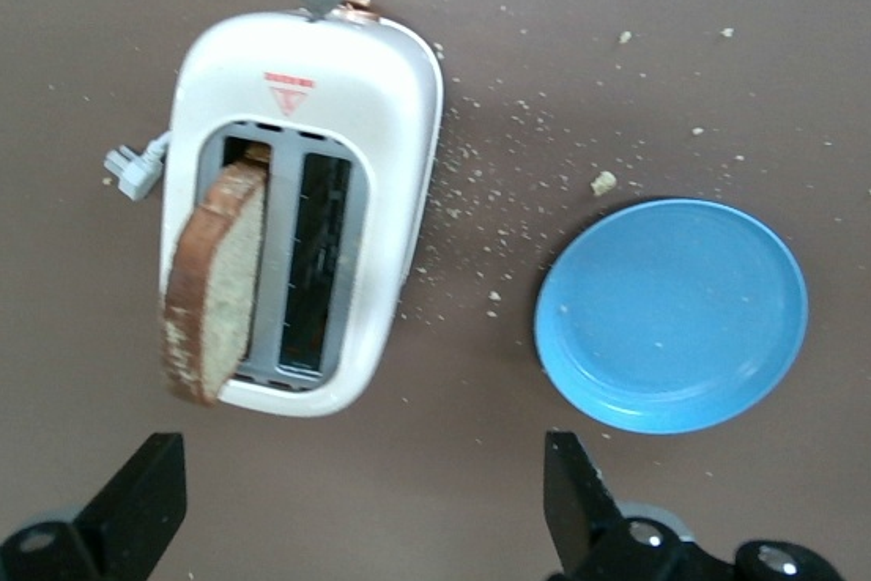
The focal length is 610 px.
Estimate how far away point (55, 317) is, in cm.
53.7
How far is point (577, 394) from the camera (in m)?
0.49
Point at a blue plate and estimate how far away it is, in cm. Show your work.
Pixel: (671, 315)
Opposite edges: (534, 316), (807, 316)
Span in the image = 807 - 534 = 273 px
Real span ~ 20.0 cm
Distance = focal length * real span / span in the image = 610 * 20.0 / 273 = 44.7 cm
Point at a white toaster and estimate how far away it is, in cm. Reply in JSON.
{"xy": [386, 145], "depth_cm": 29.7}
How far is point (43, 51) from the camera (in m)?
0.46
